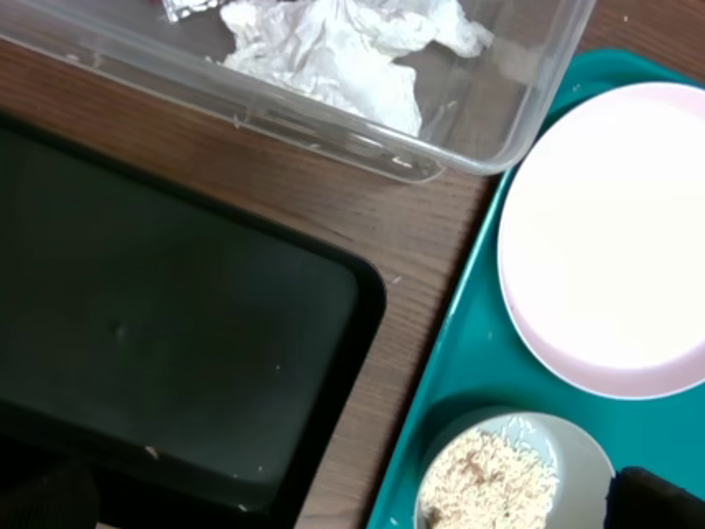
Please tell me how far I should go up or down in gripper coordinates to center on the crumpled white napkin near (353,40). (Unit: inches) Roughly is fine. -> up 3 inches
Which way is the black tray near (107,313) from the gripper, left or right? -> left
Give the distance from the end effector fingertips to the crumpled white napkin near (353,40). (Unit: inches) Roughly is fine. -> roughly 9 inches
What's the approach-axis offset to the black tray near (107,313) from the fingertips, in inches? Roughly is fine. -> roughly 8 inches
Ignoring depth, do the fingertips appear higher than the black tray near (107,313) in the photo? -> no
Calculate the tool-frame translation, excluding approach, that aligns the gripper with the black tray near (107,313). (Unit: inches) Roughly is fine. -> left 6 inches, down 3 inches
